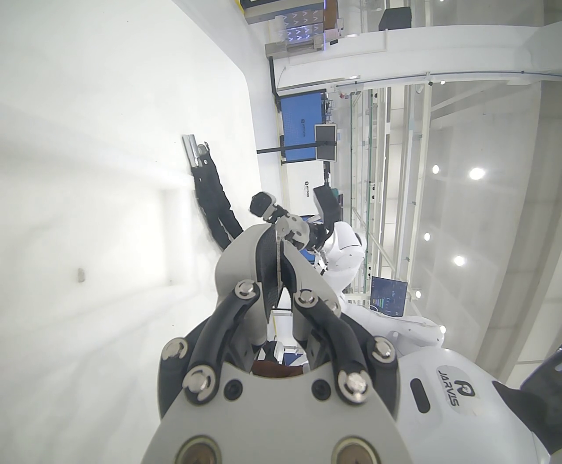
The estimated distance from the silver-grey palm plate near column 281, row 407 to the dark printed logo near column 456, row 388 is 48.9 centimeters.
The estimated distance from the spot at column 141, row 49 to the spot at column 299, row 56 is 417.6 centimeters.
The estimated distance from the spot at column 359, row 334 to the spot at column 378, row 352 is 1.0 centimeters.
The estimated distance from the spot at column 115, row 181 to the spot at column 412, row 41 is 439.2 centimeters.
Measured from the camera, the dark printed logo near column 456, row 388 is 34.6 centimeters away.
